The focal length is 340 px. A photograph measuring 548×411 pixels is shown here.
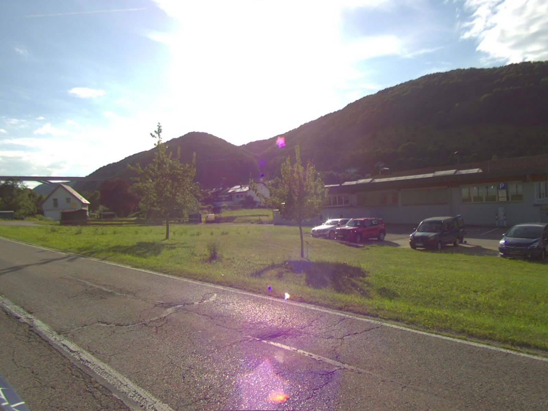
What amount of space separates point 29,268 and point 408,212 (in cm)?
3558

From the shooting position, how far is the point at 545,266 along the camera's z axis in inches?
543

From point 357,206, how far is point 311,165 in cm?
3004

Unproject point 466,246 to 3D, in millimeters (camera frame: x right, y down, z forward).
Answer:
(12003, 2446, 21789)

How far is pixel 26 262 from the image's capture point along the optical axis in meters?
9.67

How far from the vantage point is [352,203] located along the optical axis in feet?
141

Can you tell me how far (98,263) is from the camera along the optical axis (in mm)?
9103

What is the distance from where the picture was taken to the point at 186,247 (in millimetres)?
16049

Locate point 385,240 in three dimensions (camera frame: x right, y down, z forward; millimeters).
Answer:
(8397, 2555, 26117)

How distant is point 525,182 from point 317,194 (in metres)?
24.8

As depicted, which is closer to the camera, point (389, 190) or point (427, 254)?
point (427, 254)

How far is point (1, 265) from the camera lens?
902cm

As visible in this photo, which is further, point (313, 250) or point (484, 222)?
point (484, 222)

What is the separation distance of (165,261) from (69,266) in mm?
3111

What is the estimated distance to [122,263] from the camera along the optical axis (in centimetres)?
939

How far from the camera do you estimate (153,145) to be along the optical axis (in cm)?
2144

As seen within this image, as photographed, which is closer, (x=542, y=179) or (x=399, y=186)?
(x=542, y=179)

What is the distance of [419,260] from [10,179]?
76.7 meters

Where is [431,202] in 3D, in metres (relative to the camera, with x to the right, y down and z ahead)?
(16.00, -0.28, 35.44)

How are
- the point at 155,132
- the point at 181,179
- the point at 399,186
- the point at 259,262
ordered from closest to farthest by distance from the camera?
the point at 259,262 → the point at 181,179 → the point at 155,132 → the point at 399,186

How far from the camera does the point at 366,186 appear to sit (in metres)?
40.2

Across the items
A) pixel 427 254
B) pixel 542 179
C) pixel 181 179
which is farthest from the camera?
pixel 542 179

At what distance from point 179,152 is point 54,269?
44.0ft
